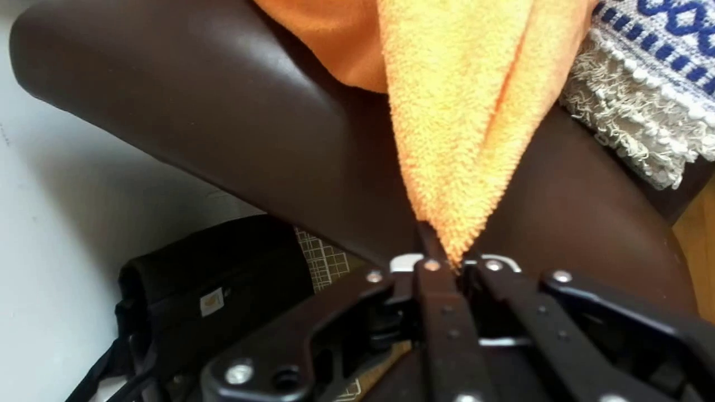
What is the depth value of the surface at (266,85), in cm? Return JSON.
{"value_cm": 43.8}
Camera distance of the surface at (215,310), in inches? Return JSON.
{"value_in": 26.7}
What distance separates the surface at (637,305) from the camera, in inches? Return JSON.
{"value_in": 4.2}
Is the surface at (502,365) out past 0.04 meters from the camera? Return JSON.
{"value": true}
